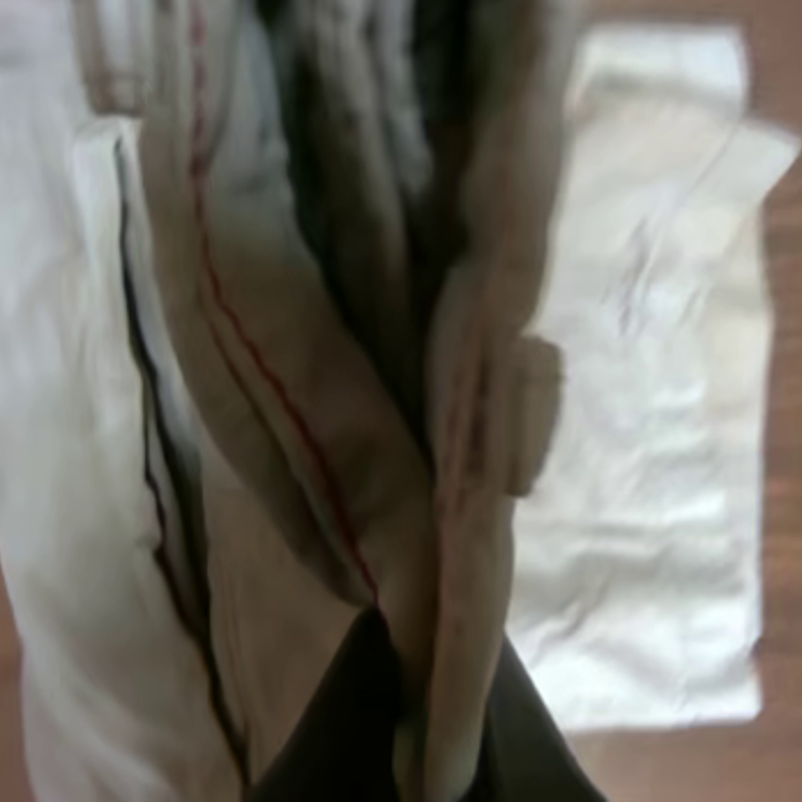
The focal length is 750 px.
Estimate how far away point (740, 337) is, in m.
0.31
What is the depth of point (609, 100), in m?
0.29
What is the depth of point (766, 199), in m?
0.31
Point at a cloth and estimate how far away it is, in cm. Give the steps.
Location: (637, 595)
Endpoints: (629, 726), (678, 28)
Size in the image = sqrt((678 - 629)^2 + (726 - 28)^2) = 700 px
Physical size ≈ 29.5 cm
Distance = focal length * physical size / size in the image = 750 * 29.5 / 700 = 31.6 cm
